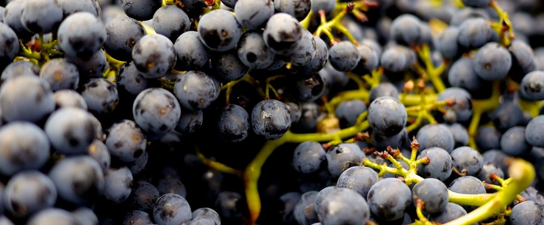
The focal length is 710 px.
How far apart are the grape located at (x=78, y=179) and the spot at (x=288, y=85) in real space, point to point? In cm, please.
7.9 centimeters
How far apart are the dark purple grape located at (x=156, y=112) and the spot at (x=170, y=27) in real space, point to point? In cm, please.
2.7 centimeters
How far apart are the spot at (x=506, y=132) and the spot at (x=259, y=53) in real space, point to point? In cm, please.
9.6 centimeters
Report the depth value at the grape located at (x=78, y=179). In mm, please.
164 millimeters
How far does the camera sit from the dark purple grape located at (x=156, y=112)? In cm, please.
18.1 centimeters
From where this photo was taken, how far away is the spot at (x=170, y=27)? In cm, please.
19.5 centimeters
